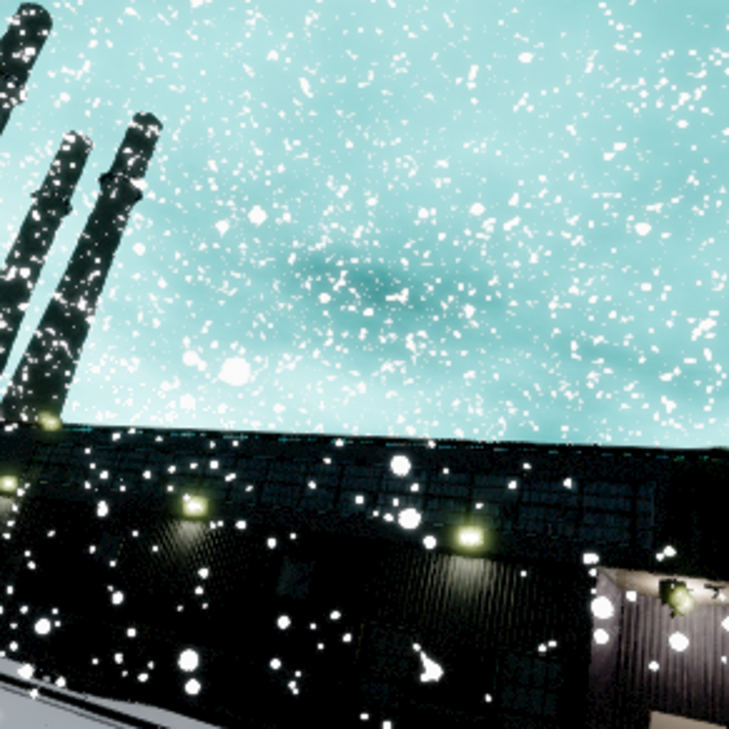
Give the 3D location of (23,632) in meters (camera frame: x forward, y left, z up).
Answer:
(25.53, 11.06, -8.64)

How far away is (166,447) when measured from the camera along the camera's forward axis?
26.1 m

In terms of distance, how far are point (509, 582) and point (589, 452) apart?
11.5ft

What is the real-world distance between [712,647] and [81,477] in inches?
788

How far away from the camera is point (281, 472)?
23.5m

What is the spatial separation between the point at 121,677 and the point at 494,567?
11458 millimetres

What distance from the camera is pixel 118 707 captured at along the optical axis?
722 inches

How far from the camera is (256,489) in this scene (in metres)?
23.6

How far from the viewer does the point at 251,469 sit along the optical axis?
24068 mm

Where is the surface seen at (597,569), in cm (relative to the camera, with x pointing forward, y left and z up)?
(1777, -491, -441)

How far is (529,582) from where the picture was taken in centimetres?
1848

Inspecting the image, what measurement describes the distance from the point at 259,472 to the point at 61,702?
8240 mm

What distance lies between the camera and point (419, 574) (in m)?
19.8

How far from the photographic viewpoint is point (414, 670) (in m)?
18.9

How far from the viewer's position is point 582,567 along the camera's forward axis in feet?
59.3

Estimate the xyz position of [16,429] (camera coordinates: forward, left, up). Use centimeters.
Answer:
(3055, 1368, -257)

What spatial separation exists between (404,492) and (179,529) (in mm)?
7514
